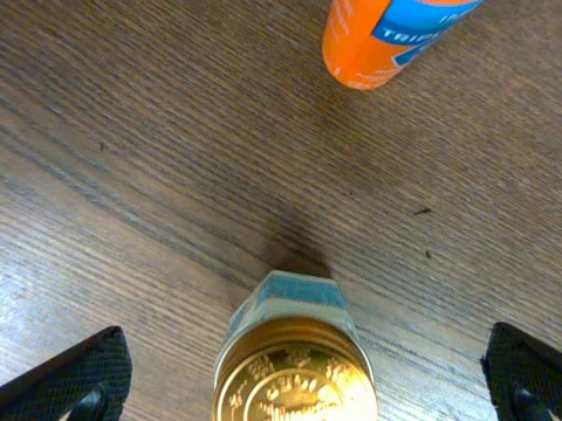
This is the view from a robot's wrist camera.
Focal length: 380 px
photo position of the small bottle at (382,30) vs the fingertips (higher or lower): higher
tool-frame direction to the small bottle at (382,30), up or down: up
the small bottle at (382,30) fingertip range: 75 mm
